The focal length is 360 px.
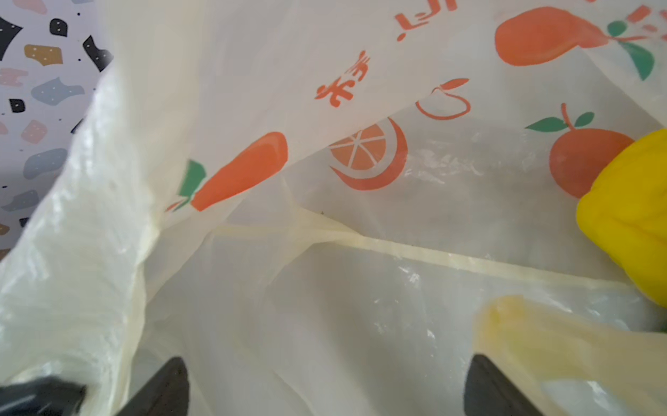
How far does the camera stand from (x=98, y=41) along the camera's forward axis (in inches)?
19.03

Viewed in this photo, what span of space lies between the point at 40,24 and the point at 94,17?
6.2 cm

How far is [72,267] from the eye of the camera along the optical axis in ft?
0.325

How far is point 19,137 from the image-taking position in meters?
0.484

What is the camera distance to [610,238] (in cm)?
17.4

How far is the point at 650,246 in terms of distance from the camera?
0.163 meters

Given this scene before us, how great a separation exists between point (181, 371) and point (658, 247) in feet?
0.634

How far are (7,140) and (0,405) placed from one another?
517 mm

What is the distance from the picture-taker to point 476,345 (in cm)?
22.1

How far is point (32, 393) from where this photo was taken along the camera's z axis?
118 mm

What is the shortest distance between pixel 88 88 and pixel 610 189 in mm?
614

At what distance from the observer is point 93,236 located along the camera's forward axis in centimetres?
9.5

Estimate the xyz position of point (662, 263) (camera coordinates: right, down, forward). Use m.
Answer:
(0.144, 0.022, 0.162)

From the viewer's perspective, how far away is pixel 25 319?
10.5 cm

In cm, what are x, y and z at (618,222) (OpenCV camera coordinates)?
(13.1, 0.5, 16.9)

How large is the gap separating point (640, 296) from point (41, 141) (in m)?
0.670

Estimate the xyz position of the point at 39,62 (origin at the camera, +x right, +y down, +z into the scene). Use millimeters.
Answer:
(-392, -182, 454)
